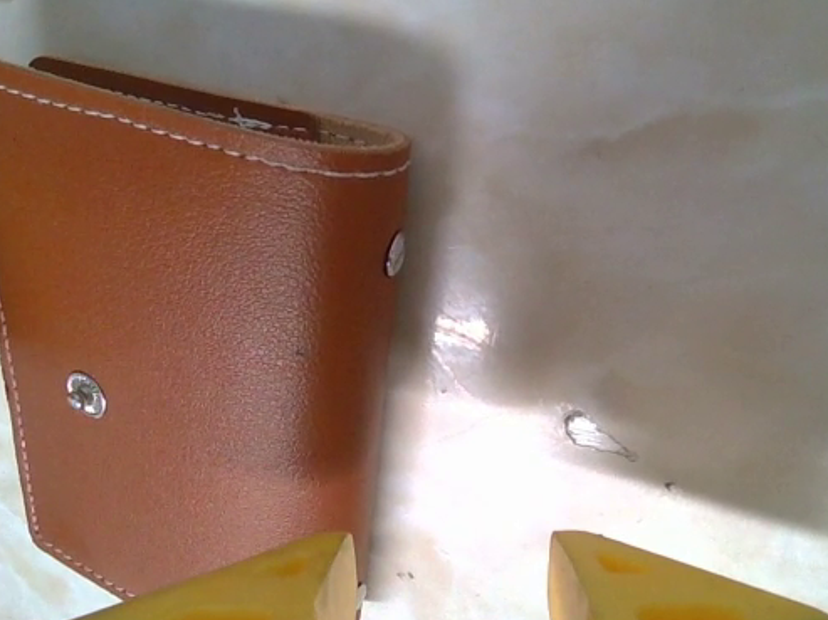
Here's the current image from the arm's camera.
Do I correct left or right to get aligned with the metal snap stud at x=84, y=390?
left
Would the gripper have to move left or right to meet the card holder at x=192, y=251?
left
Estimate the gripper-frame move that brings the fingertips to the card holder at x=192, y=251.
0.037 meters left; 0.040 meters up; 0.020 meters forward
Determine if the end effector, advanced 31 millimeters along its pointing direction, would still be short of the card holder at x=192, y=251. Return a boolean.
false
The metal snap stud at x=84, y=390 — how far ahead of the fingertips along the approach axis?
0.031 meters
